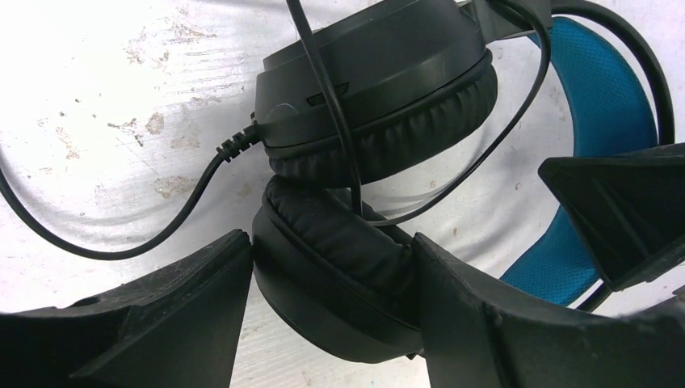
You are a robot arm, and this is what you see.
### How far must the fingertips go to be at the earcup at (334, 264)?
~2.8 cm

